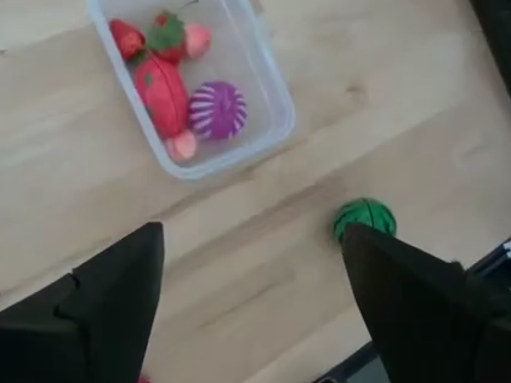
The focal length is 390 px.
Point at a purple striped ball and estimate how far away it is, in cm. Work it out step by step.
Location: (216, 104)
Opposite edges: (218, 81), (218, 139)
Size in the image = 139 - 81 = 58 px
Real size ~ 5.3 cm
Distance = focal length * real size / size in the image = 390 * 5.3 / 58 = 35.6 cm
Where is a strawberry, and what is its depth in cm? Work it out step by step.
Location: (128, 36)
Opposite edges: (119, 19), (137, 54)
Size in the image = sqrt((137 - 119)**2 + (54 - 19)**2) = 39 px
Real size ~ 3.6 cm
Distance = focal length * real size / size in the image = 390 * 3.6 / 39 = 36.0 cm
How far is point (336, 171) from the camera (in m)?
0.433
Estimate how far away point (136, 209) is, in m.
0.368
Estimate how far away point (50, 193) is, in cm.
34.8
